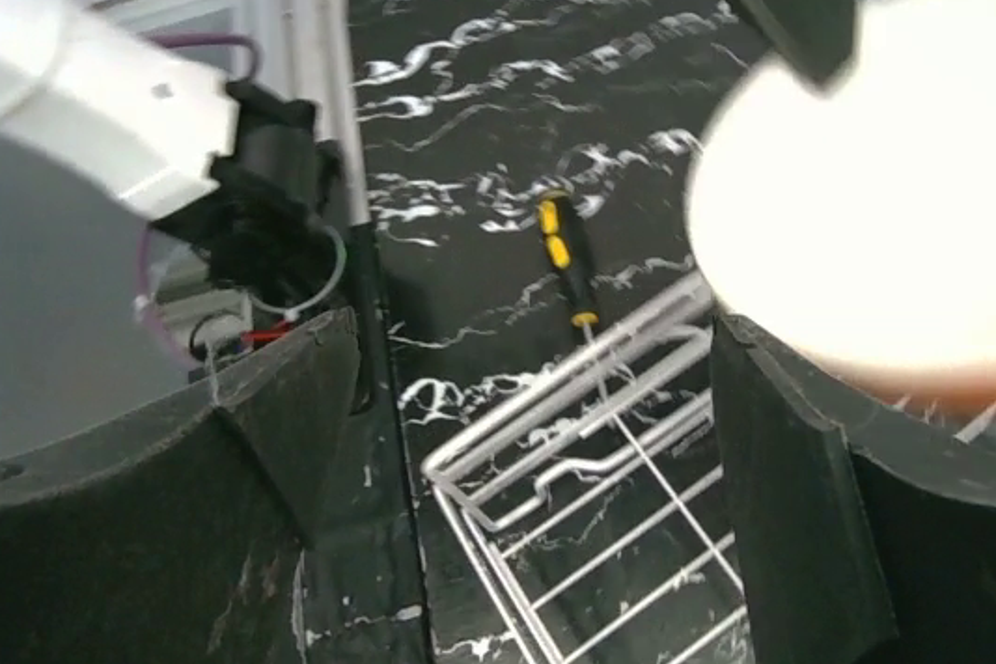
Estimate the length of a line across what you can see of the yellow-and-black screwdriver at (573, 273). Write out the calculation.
Physical size ≈ 9.4 cm
Edges: (553, 190), (590, 340)
Size in pixels = sqrt((590 - 553)^2 + (340 - 190)^2) = 154 px
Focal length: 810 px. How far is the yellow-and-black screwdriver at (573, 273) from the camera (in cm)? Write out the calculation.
Depth = focal length * physical size / size in pixels = 810 * 9.4 / 154 = 49.4 cm
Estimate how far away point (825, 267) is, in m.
0.21
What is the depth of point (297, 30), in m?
0.63
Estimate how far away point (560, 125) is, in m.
0.55
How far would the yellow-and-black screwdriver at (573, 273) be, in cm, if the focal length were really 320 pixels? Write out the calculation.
Depth = focal length * physical size / size in pixels = 320 * 9.4 / 154 = 19.5 cm
